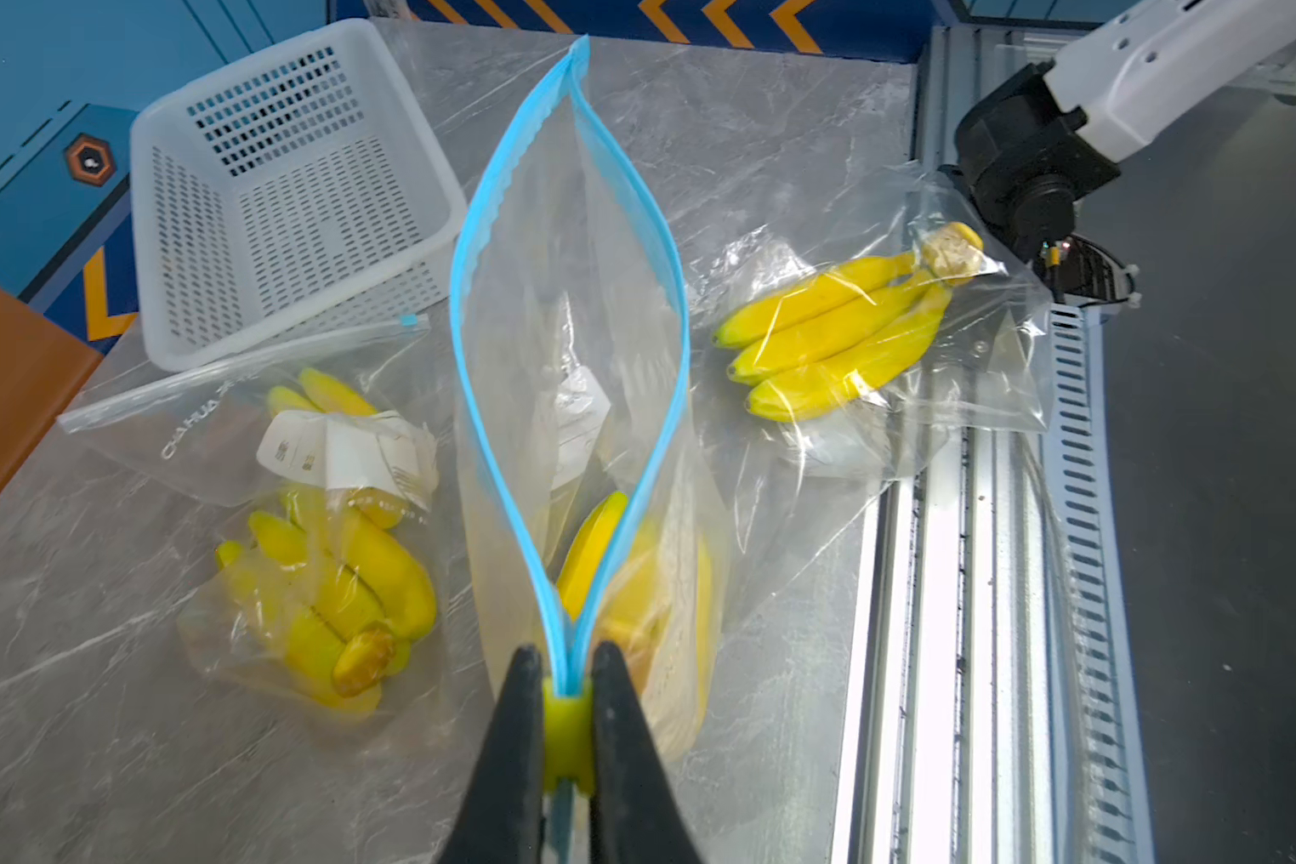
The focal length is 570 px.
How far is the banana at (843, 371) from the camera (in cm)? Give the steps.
True size ~ 15.5 cm
Edges: (763, 417), (943, 314)
Apparent size = sqrt((943 - 763)**2 + (417 - 314)**2) = 207 px
Distance = focal length * true size / apparent size = 570 * 15.5 / 207 = 42.7 cm
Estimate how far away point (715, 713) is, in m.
0.360
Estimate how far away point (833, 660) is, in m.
0.366
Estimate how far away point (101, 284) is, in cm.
58.8
